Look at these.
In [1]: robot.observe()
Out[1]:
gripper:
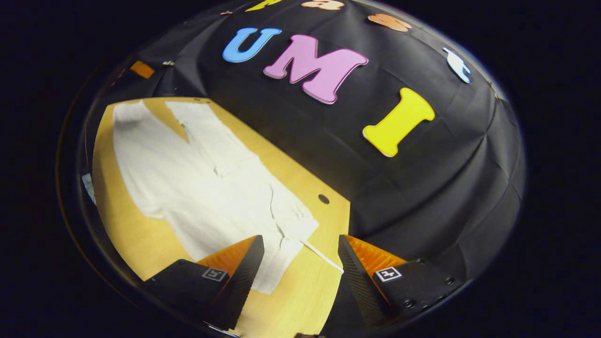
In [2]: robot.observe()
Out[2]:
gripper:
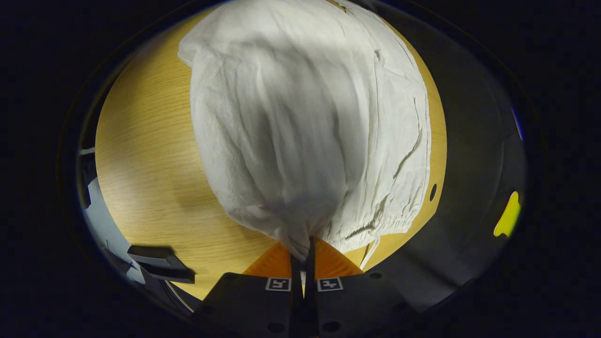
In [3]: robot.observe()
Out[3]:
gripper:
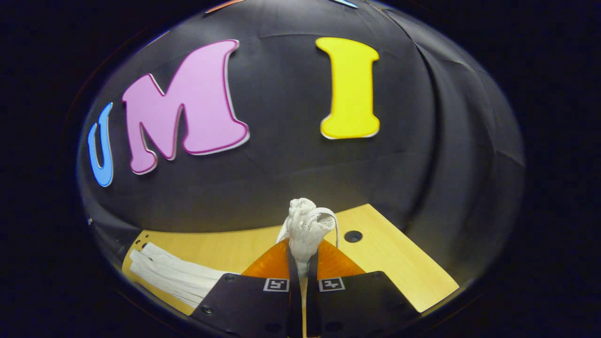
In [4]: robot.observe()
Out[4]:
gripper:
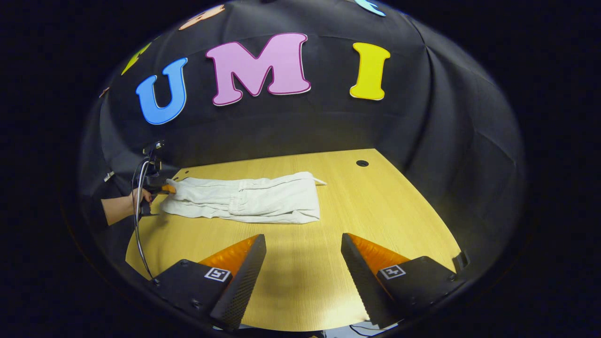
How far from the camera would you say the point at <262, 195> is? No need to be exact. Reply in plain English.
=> Roughly 19 in from the viewpoint.
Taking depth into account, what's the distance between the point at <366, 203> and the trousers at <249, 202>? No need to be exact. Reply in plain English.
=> They're about 15 in apart.
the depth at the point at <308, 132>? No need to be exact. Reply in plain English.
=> Its depth is about 25 in.
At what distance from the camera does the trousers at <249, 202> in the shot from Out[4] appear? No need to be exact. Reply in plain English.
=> Depth: 18 in.
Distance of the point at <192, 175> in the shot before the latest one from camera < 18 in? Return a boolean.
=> True
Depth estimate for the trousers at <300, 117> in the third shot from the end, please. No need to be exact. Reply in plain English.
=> Roughly 4 in from the viewpoint.
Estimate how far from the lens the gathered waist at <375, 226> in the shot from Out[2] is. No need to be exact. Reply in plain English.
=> Its depth is about 7 in.
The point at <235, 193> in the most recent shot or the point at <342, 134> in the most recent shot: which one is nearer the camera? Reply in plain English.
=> Going with the point at <235, 193> in the most recent shot.
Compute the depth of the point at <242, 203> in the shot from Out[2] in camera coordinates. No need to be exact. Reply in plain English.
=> The point at <242, 203> in the shot from Out[2] sits about 4 in away.
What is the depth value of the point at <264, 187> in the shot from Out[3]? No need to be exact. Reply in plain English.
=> 15 in or so.
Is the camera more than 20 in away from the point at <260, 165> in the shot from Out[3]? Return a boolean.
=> False
